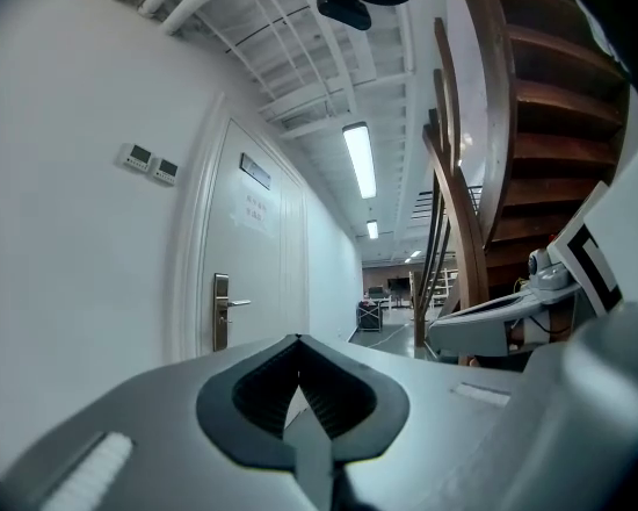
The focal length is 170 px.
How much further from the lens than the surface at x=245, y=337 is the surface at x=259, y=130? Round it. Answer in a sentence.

It's 22 cm farther away.

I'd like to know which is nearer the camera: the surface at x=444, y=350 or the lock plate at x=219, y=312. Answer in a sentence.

The surface at x=444, y=350 is in front.

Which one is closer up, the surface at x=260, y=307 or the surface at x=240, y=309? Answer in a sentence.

The surface at x=240, y=309 is nearer.

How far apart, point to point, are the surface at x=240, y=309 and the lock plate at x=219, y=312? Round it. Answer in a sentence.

I get 13 cm.

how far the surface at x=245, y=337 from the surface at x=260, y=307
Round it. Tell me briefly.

About 19 cm apart.

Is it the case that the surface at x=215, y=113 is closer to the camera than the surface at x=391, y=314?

yes

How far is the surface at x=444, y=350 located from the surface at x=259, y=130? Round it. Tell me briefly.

136 cm

